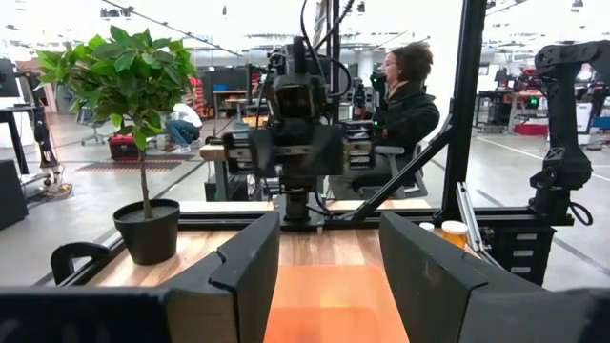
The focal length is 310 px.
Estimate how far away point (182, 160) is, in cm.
487.6
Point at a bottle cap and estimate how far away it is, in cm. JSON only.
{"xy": [454, 228], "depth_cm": 58.8}
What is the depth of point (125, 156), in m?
5.16
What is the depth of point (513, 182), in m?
3.50
